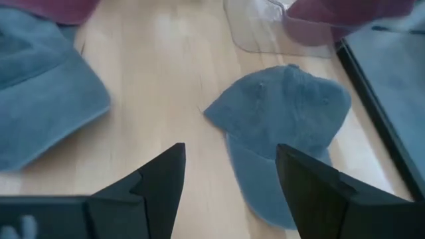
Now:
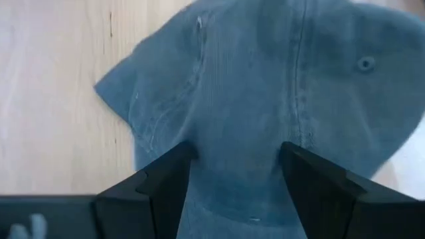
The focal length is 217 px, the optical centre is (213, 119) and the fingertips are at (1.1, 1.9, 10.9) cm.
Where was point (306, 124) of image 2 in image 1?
[306, 122]
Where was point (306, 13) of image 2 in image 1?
[300, 82]
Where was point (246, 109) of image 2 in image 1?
[280, 117]
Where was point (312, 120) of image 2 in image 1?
[308, 121]
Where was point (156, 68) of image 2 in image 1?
[237, 103]
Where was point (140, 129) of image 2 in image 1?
[232, 129]
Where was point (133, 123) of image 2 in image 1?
[227, 128]
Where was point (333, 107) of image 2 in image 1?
[313, 114]
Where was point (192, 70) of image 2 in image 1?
[256, 103]
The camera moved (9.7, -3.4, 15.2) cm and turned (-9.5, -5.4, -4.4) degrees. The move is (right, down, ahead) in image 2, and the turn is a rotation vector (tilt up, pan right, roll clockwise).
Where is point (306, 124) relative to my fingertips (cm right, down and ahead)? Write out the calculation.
Same point in image 1: (306, 122)
Lens distortion: small
With the camera's turn undone = (306, 122) rotated by (9.5, 5.4, 4.4) degrees = (333, 93)
Disparity in y = 93 - 124 = -31 px
Pixels from centre = 93 - 119 = -26 px
Depth = (focal length * move down - pixels from centre * move ahead) / disparity = (217 * (-3.4) - (-26) * 15.2) / (-31) = (-737.8 - (-395.2)) / (-31) = -342.6 / (-31) = 11.1 cm
Right of the camera = (x - centre x) * depth / focal length = (306 - 213) * 11.1 / 217 = 4.8 cm
Down from the camera = (y - centre y) * depth / focal length = (124 - 119) * 11.1 / 217 = 0.3 cm
Offset = (right, down, depth) - fingertips = (4.8, 0.3, 11.1) - (1.1, 1.9, 10.9) = (3.7, -1.6, 0.2) cm
Between the fingers? maybe
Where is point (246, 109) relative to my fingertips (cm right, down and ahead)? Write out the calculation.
Same point in image 1: (280, 117)
Lens distortion: small
With the camera's turn undone = (280, 117) rotated by (9.5, 5.4, 4.4) degrees = (306, 86)
Disparity in x = 306 - 246 = 60 px
Pixels from centre = 306 - 213 = 93 px
Depth = (focal length * move right - pixels from centre * move ahead) / disparity = (217 * 9.7 - 93 * 15.2) / 60 = (2104.9 - 1413.6) / 60 = 691.3 / 60 = 11.5 cm
Right of the camera = (x - centre x) * depth / focal length = (246 - 213) * 11.5 / 217 = 1.7 cm
Down from the camera = (y - centre y) * depth / focal length = (109 - 119) * 11.5 / 217 = -0.5 cm
Offset = (right, down, depth) - fingertips = (1.7, -0.5, 11.5) - (1.1, 1.9, 10.9) = (0.6, -2.4, 0.6) cm
Between the fingers? no
